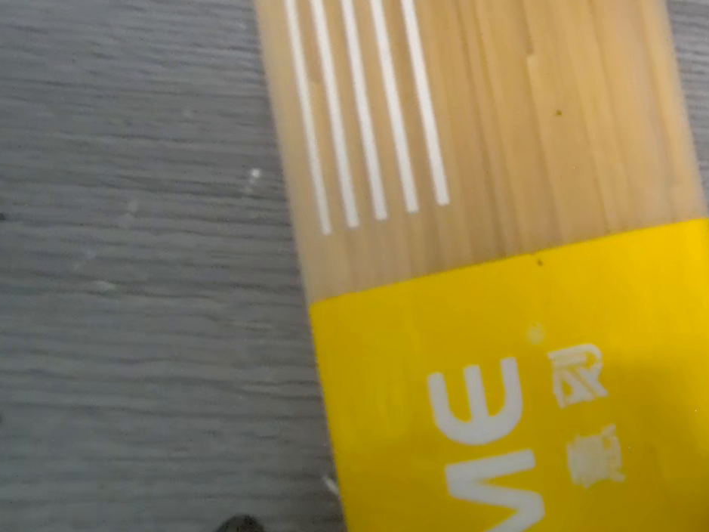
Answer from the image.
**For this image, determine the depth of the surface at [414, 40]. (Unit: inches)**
3.6 in.

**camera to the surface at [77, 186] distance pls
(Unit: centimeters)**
12.7 cm.

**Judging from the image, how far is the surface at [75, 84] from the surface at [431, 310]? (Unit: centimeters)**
9.2 cm.

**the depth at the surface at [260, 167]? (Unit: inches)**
4.8 in.

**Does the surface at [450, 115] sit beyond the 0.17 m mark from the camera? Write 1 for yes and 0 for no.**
0

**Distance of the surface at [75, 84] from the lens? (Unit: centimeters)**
12.9 cm.

